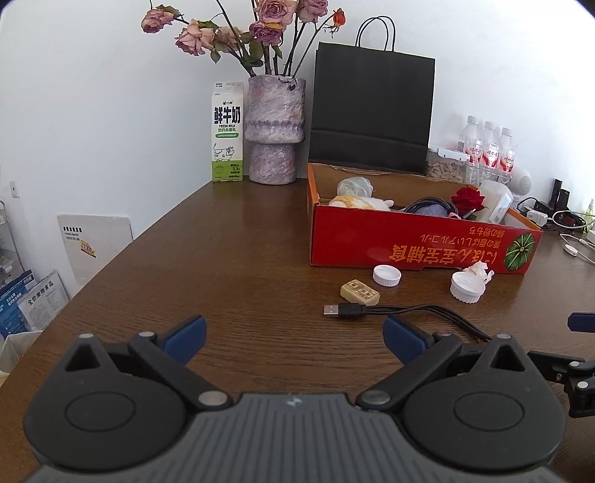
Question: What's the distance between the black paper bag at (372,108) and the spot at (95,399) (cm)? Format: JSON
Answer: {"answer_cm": 60}

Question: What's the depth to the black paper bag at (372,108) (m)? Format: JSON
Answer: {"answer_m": 0.51}

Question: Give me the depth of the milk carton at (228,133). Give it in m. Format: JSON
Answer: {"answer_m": 0.57}

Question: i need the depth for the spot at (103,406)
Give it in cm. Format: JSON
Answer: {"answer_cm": 5}

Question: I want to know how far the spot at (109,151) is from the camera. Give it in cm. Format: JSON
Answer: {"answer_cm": 69}

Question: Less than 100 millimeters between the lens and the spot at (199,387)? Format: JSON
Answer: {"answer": true}

